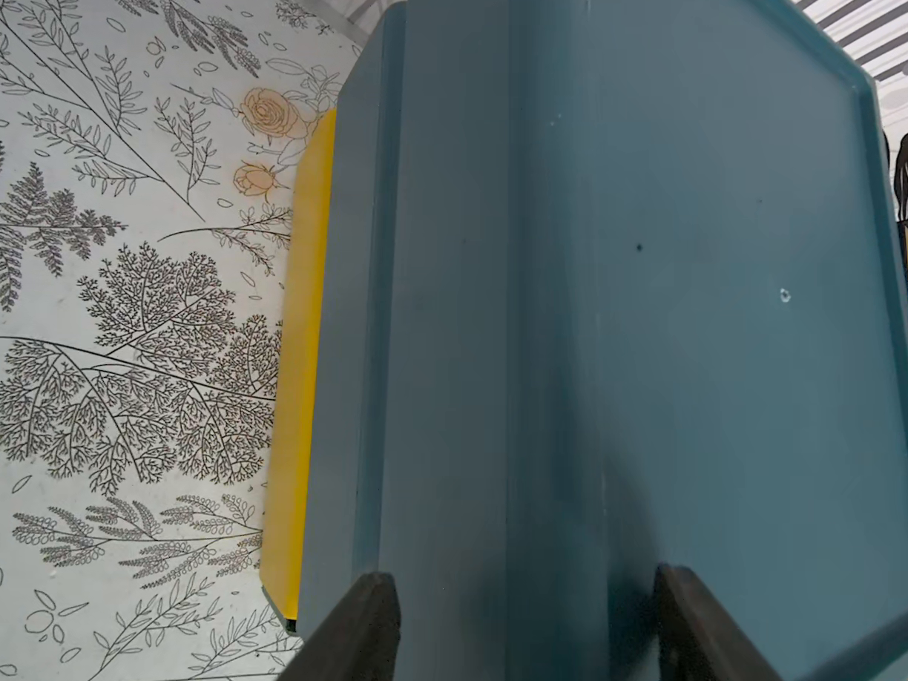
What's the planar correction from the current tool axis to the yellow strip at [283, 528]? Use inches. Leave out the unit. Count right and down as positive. -3.8, 3.2
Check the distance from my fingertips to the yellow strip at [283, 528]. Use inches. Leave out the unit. 5.9
